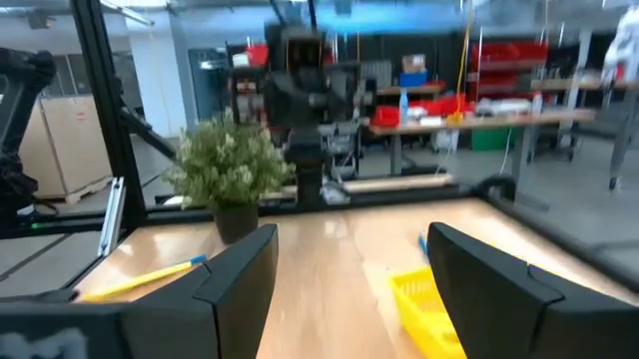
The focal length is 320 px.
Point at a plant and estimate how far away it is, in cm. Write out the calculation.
Location: (232, 169)
Edges: (179, 194), (268, 137)
Size in the image = √((268 - 179)² + (194 - 137)²) = 106 px
Real size ≈ 16.5 cm
Distance = focal length × real size / size in the image = 320 × 16.5 / 106 = 49.8 cm
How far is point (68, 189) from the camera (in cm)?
337.3
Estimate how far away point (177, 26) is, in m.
4.530
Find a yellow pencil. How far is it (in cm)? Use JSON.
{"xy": [121, 288], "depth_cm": 43.5}
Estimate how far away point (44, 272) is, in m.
2.053
